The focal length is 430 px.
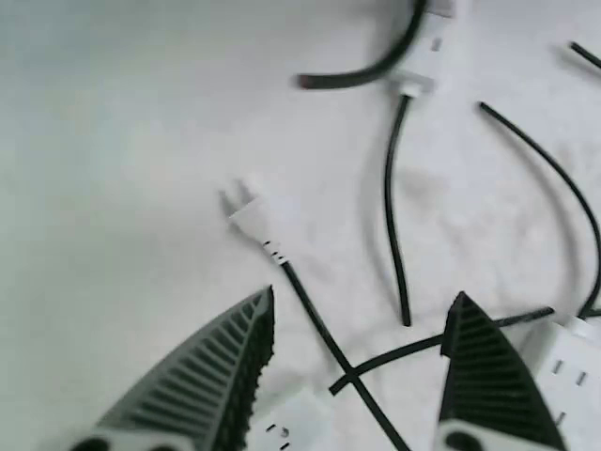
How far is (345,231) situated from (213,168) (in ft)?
0.261

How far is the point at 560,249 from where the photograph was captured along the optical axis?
0.717 ft

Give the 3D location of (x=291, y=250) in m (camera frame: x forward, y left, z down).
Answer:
(0.232, 0.001, 0.015)

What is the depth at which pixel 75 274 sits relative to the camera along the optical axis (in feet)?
0.809

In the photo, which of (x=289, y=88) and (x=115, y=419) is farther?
(x=289, y=88)

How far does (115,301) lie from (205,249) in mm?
61

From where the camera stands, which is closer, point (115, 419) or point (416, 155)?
point (115, 419)

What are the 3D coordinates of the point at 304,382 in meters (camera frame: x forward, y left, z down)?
(0.236, -0.006, 0.089)

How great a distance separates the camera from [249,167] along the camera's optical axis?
0.231m

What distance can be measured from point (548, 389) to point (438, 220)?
0.104 metres

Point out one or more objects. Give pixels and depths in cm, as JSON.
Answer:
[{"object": "white outlet socket", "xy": [563, 353], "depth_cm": 21.8}, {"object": "white two-prong plug", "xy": [250, 217], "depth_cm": 22.5}]

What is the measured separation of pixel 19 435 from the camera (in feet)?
0.858

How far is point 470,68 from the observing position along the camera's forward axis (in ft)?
0.706

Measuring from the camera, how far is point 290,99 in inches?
8.90

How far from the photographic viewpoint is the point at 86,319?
0.814ft

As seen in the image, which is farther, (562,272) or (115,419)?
(562,272)

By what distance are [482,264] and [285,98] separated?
0.136 metres

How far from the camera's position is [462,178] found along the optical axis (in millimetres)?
218
